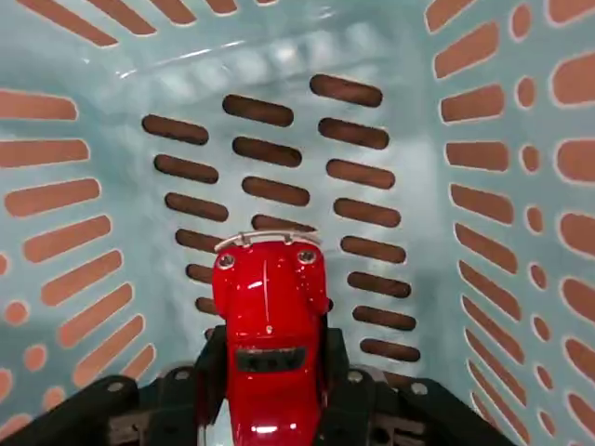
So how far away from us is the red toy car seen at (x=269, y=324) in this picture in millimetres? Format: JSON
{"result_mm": 126}
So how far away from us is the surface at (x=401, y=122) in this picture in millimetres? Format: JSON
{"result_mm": 186}
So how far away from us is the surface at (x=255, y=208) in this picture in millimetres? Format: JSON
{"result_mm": 203}
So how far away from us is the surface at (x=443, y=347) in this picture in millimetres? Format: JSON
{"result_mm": 213}
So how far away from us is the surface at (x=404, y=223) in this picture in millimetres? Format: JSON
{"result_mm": 199}
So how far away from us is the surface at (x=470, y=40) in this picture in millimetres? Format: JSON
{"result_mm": 127}
